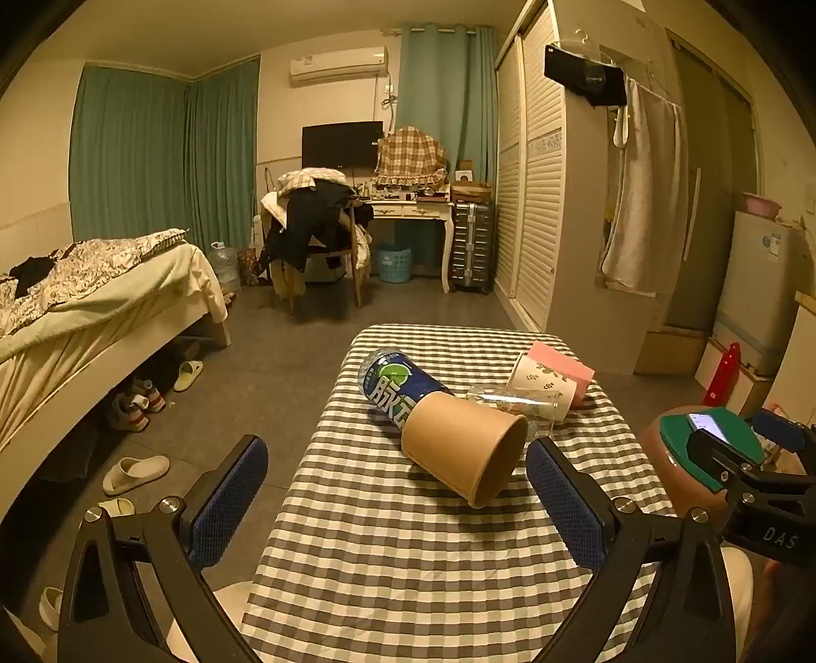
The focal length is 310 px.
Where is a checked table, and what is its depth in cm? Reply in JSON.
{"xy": [388, 561], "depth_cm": 20.2}
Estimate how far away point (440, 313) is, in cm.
206.1
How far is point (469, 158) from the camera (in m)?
2.291
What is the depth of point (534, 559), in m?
0.194
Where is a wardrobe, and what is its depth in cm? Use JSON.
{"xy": [551, 179], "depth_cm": 123.0}
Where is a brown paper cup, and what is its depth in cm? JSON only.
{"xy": [464, 449], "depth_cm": 22.8}
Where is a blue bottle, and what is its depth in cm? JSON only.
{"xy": [396, 383], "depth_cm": 32.2}
